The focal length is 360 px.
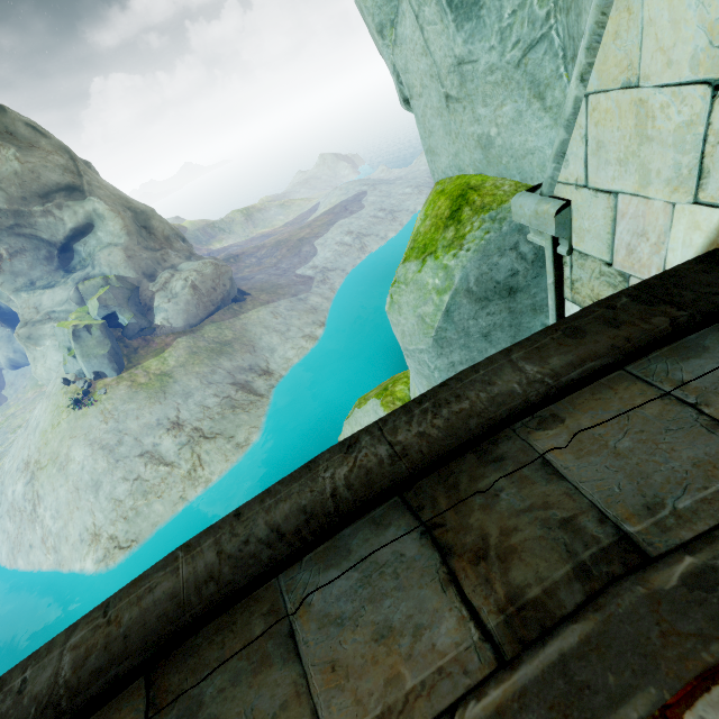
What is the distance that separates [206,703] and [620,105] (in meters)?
2.58

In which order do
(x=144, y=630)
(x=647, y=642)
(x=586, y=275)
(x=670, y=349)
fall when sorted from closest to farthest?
1. (x=647, y=642)
2. (x=144, y=630)
3. (x=670, y=349)
4. (x=586, y=275)

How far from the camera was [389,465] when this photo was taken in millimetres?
1201

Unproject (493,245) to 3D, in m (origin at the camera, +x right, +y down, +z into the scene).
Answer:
(1.16, -0.99, 3.11)

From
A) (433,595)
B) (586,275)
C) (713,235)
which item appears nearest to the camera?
(433,595)

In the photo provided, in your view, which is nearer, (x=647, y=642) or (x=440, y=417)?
(x=647, y=642)

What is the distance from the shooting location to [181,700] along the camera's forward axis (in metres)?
0.97

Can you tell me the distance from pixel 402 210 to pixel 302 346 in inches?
1124

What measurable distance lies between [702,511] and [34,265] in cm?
4247

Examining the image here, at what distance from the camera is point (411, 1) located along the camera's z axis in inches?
107

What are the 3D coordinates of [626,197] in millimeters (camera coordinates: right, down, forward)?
(1270, -773, 1711)

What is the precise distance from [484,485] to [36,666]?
1.50m

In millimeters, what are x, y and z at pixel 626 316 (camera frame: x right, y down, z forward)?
(979, -159, 1319)

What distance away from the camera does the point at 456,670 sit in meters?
0.82

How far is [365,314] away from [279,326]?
854 cm

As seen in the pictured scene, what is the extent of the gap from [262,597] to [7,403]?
5960cm

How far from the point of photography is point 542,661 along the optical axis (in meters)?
0.78

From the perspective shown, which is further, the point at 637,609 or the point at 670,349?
the point at 670,349

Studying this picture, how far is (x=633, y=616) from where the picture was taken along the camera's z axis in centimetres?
78

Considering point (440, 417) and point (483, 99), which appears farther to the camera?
point (483, 99)

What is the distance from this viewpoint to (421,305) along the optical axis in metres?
3.46

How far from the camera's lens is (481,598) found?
2.96 feet

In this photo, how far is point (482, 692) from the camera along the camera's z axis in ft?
2.54
